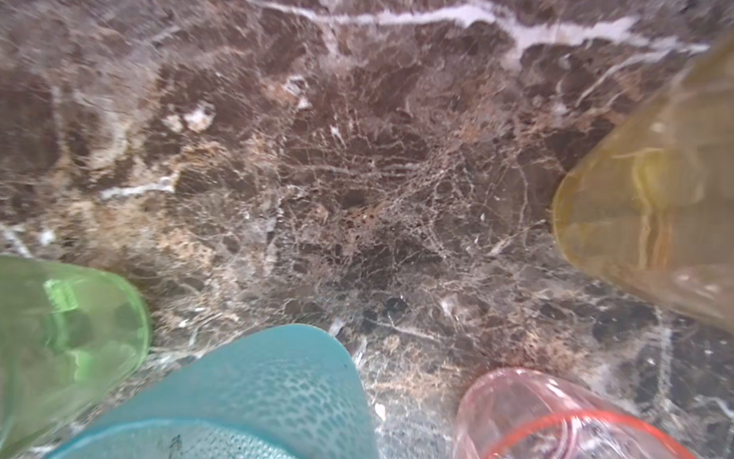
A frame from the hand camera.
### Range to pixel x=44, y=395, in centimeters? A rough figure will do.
Its depth is about 15 centimeters.

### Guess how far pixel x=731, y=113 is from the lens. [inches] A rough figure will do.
Close to 3 inches.

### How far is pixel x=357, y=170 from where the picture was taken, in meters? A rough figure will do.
Pixel x=357, y=170 sits about 0.22 meters away.

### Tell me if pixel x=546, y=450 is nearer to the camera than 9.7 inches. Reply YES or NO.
YES

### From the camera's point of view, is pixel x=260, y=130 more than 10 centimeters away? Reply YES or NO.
YES

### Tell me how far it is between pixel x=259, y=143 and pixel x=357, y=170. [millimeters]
My estimate is 54 millimeters.

